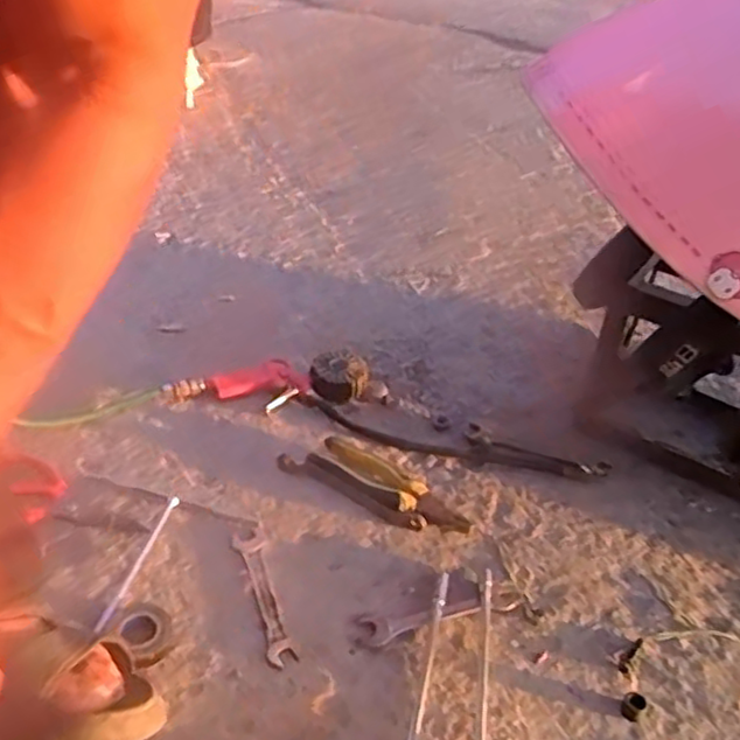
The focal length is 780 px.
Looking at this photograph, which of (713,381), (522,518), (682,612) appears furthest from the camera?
(713,381)

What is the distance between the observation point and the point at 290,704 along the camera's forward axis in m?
0.644

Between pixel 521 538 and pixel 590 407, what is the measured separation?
305 millimetres

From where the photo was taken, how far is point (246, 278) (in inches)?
49.87

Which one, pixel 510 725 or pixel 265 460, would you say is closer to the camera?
pixel 510 725

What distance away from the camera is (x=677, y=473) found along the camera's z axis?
0.940 m

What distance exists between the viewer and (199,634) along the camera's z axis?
68.8 centimetres

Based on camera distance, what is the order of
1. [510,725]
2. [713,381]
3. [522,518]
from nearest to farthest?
[510,725]
[522,518]
[713,381]

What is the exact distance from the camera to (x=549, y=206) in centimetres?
167.6

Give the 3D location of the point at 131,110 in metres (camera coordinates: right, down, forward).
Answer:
(-0.096, -0.105, 0.314)

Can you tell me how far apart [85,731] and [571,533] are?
53.3 centimetres

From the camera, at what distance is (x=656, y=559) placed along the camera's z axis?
81.9 centimetres

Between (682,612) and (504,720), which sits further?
(682,612)

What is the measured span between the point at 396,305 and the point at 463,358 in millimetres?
160

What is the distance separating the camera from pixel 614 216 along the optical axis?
1591 millimetres

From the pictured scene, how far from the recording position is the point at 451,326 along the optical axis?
1.180 m

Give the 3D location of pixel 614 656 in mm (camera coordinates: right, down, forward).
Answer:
(225, 264, 718)

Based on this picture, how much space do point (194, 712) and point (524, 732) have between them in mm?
272

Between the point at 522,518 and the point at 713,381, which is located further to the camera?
the point at 713,381

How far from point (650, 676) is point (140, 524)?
0.504 metres

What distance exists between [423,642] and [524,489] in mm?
248

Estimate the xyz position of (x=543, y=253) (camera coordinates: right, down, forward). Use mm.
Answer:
(317, -212, 1424)

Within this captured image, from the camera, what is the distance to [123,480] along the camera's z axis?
83.6cm
